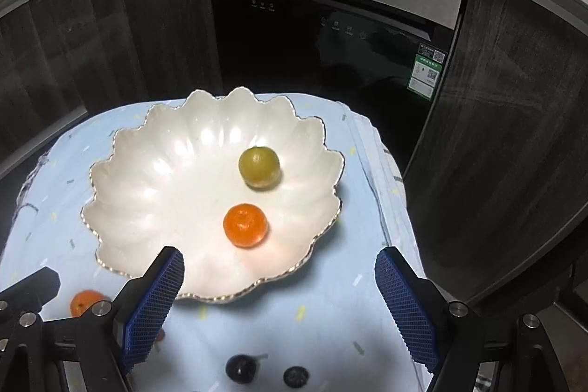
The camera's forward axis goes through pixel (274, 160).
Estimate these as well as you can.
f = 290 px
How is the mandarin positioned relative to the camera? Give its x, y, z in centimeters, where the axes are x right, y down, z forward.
(-19.4, 13.2, 21.5)
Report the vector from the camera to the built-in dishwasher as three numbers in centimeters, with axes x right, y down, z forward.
(10.2, -23.7, 46.0)
